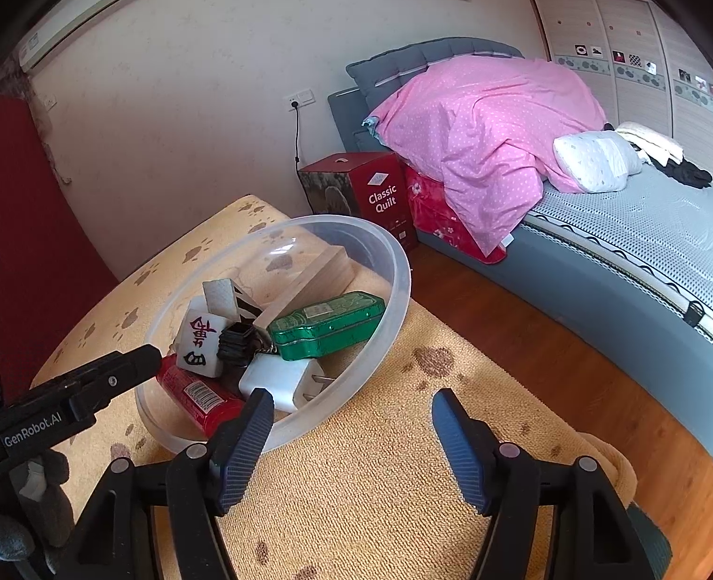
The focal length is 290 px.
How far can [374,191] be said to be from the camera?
1226mm

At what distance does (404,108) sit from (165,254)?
4.112 ft

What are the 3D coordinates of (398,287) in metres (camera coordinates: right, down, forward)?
(0.024, -0.001, 0.163)

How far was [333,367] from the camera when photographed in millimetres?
172

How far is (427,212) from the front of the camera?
127.5 cm

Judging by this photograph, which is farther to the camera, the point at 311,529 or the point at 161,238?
the point at 161,238

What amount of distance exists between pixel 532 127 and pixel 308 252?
3.162 ft

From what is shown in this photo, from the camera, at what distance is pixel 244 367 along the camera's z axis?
170 mm

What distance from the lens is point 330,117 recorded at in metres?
1.503

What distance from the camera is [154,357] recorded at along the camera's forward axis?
0.131 m

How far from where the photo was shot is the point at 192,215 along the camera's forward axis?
1.387 m

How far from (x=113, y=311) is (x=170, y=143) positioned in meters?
1.266

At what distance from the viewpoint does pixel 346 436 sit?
13.7 centimetres

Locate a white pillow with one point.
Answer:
[593, 159]

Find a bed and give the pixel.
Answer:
(636, 230)

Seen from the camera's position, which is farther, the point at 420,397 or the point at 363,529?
the point at 420,397

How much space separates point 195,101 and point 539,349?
1.925 m

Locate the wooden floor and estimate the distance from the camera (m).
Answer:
[517, 324], 0.944 m

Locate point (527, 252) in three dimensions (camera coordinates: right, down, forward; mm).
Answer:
(597, -144, 885)

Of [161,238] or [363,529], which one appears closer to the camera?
[363,529]
